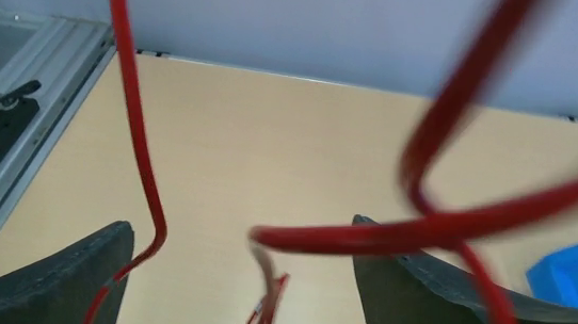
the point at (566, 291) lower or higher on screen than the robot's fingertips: lower
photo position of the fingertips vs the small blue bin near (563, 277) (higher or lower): higher
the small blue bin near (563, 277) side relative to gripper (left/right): right
